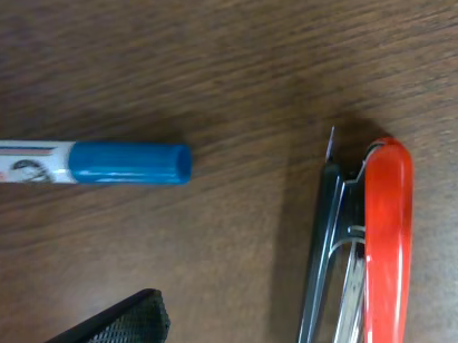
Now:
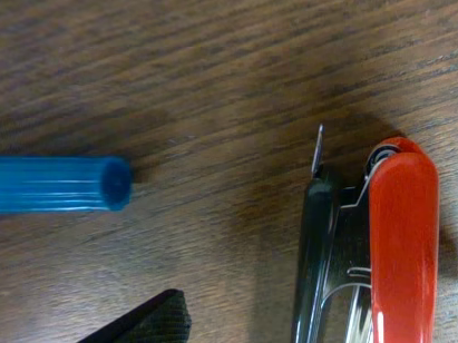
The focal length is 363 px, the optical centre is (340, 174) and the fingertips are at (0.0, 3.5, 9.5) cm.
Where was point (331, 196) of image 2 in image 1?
[339, 174]
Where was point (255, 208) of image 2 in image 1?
[281, 189]
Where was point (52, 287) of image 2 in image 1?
[123, 246]
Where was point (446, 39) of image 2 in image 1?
[421, 70]
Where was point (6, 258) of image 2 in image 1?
[91, 221]
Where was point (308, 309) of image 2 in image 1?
[317, 263]
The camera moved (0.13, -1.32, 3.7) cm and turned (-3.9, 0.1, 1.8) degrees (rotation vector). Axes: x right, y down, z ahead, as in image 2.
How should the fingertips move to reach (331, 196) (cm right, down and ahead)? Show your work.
Same point in image 1: (339, 174)
Lens distortion: small
Corrected for the turn = (339, 174) rotated by (3.9, -0.1, -1.8) degrees = (338, 149)
Parallax in y = 149 - 196 = -47 px
Pixels from centre = 149 - 174 = -25 px
Depth = (focal length · move down - pixels from centre · move ahead) / parallax = (363 · (-1.32) - (-25) · 3.7) / (-47) = (-479.16 - (-92.5)) / (-47) = -386.66 / (-47) = 8.2 cm
Right of the camera = (x - centre x) · depth / focal length = (331 - 340) · 8.2 / 363 = -0.2 cm
Down from the camera = (y - centre y) · depth / focal length = (196 - 174) · 8.2 / 363 = 0.5 cm
Offset = (right, down, depth) - fingertips = (-0.2, 0.5, 8.2) - (0.0, 3.5, 9.5) = (-0.2, -3.0, -1.3) cm
Between the fingers? no
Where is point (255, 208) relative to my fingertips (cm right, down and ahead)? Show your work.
Same point in image 1: (281, 189)
Lens distortion: small
Corrected for the turn = (281, 189) rotated by (3.9, -0.1, -1.8) degrees = (281, 166)
Parallax in y = 166 - 208 = -42 px
Pixels from centre = 166 - 174 = -8 px
Depth = (focal length · move down - pixels from centre · move ahead) / parallax = (363 · (-1.32) - (-8) · 3.7) / (-42) = (-479.16 - (-29.6)) / (-42) = -449.56 / (-42) = 10.7 cm
Right of the camera = (x - centre x) · depth / focal length = (255 - 340) · 10.7 / 363 = -2.5 cm
Down from the camera = (y - centre y) · depth / focal length = (208 - 174) · 10.7 / 363 = 1.0 cm
Offset = (right, down, depth) - fingertips = (-2.5, 1.0, 10.7) - (0.0, 3.5, 9.5) = (-2.5, -2.5, 1.2) cm
Between the fingers? no
